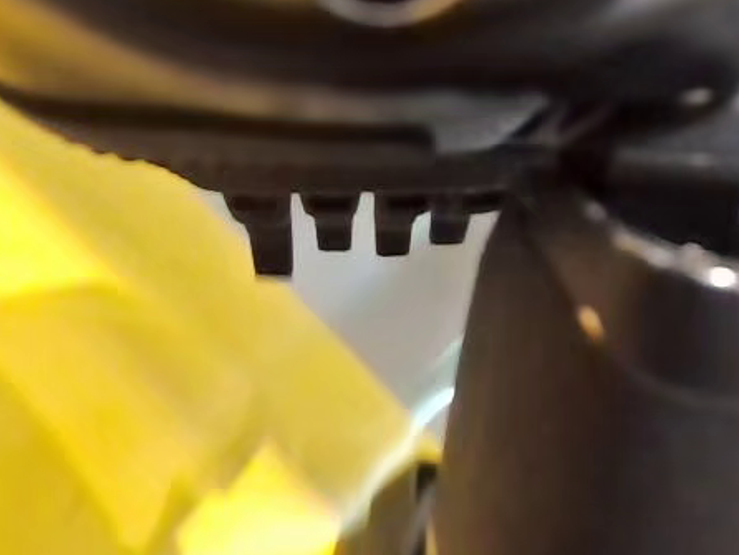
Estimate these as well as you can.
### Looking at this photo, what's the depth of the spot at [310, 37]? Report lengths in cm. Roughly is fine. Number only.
5

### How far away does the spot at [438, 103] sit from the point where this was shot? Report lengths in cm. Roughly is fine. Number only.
5

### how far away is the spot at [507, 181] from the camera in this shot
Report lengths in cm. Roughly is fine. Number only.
6

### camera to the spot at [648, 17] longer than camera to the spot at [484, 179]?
Nope.

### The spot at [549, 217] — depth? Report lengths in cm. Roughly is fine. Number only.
5

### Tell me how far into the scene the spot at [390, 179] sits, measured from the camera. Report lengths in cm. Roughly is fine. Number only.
7

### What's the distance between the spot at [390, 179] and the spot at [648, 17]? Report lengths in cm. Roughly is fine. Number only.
3

